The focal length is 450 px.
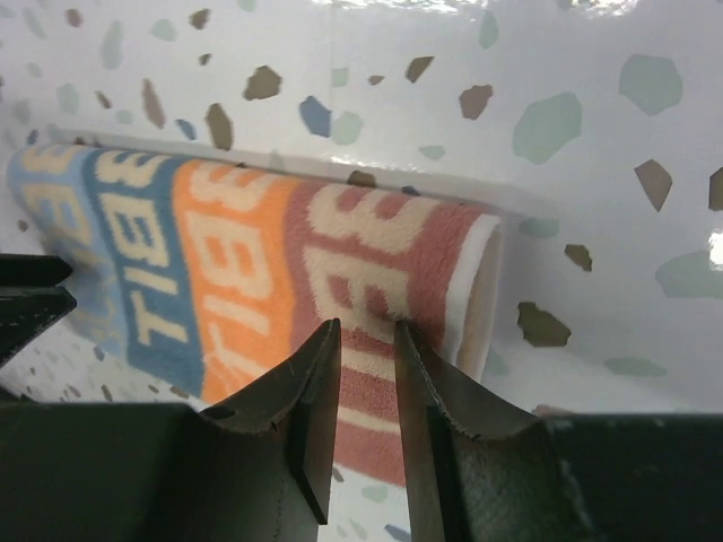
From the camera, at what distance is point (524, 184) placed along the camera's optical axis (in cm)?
13.4

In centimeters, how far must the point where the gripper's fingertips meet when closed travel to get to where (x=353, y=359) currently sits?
2.1

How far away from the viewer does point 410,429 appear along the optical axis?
100 mm

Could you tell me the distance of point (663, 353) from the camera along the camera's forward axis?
134 mm

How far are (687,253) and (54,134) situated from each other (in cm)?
30.0

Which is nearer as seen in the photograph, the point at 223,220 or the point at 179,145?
the point at 223,220

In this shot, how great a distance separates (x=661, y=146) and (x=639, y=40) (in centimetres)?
2.7

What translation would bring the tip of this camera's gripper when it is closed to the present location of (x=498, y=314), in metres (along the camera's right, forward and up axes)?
(0.047, 0.007, 0.005)

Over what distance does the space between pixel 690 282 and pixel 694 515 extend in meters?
0.117

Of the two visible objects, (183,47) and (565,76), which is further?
(183,47)

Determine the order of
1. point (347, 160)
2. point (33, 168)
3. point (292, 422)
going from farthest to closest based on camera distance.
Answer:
point (33, 168) → point (347, 160) → point (292, 422)

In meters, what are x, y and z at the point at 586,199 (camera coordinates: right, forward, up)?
(0.062, 0.127, 0.023)

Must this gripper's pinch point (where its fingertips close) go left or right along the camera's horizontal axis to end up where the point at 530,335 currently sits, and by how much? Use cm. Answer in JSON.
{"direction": "right", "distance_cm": 5.7}

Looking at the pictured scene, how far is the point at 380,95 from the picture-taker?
145mm

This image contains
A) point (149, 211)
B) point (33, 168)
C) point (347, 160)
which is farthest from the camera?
point (33, 168)

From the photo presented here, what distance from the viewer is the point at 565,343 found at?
0.488 ft

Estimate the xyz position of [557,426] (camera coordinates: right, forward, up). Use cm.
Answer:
(1.4, 3.3, -1.1)

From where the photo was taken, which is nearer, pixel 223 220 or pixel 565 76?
pixel 565 76

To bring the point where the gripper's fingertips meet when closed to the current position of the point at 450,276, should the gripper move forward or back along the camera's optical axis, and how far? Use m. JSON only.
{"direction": "back", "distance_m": 0.022}

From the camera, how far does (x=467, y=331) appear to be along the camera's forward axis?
0.471 ft

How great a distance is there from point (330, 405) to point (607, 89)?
11.0 cm

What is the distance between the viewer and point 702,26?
101mm

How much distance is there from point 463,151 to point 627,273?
2.40 inches

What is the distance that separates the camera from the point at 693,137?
0.360ft

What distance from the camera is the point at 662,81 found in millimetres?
108

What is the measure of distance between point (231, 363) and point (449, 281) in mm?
128

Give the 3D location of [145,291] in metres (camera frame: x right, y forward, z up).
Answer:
(-0.116, 0.227, -0.007)
